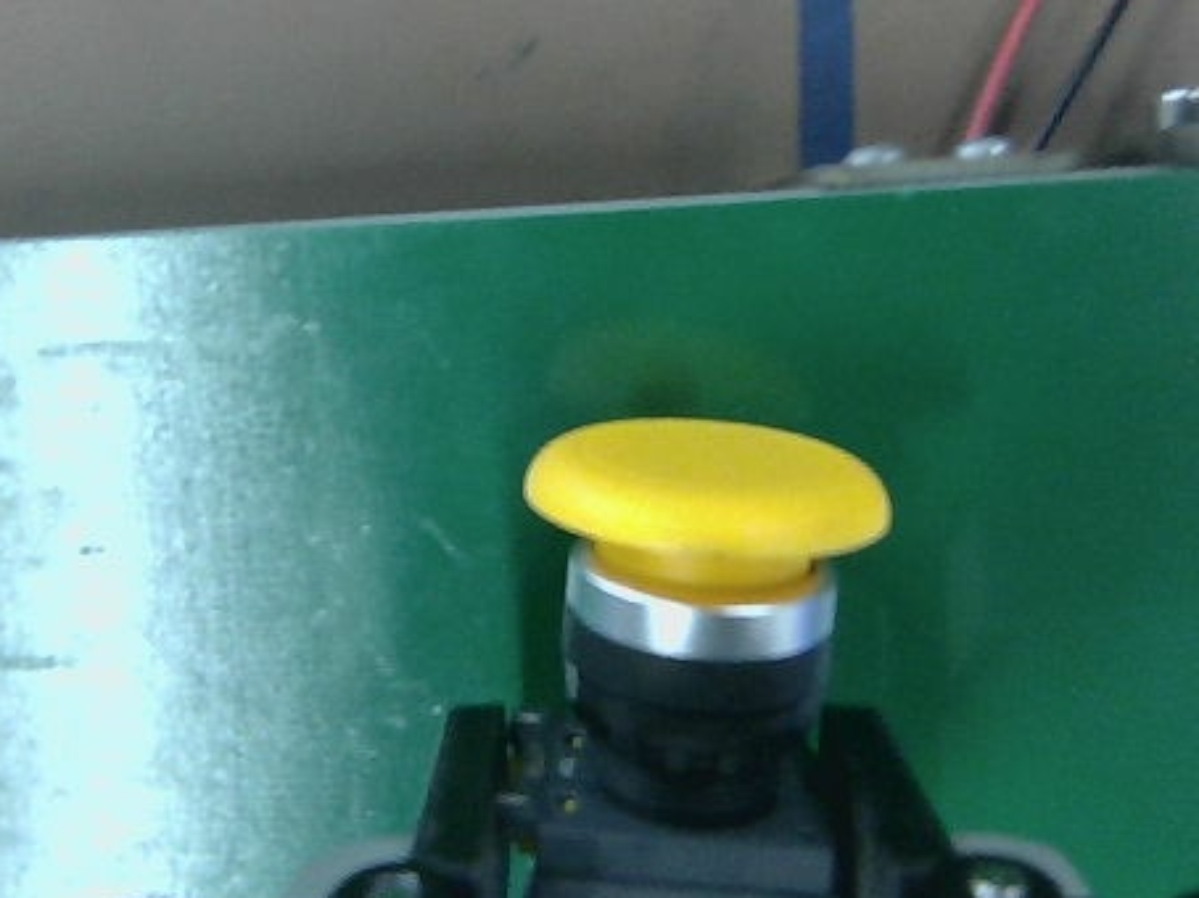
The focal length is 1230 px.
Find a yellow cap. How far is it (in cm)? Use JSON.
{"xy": [698, 511], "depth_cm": 13.6}
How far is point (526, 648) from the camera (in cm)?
16.9
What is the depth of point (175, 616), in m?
0.170
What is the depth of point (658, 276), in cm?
16.3
